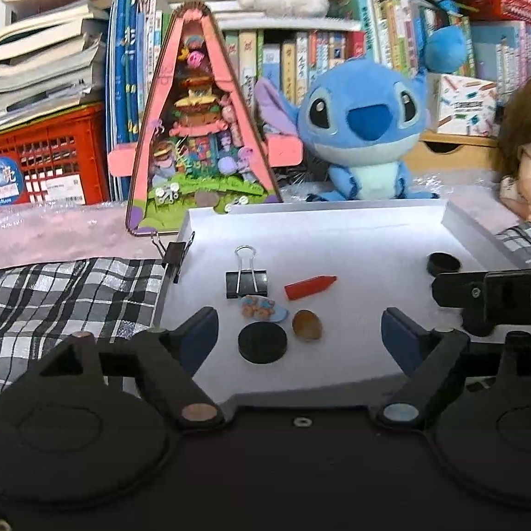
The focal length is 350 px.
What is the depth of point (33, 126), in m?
0.334
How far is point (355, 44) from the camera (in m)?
0.413
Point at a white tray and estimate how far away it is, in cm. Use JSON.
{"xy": [377, 245], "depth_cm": 34.0}
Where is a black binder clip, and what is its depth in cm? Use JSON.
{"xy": [249, 281], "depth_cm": 26.8}
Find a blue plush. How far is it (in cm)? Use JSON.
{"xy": [362, 115], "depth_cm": 33.5}
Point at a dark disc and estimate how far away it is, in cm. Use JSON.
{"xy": [262, 341], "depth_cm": 22.0}
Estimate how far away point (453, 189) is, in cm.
49.1
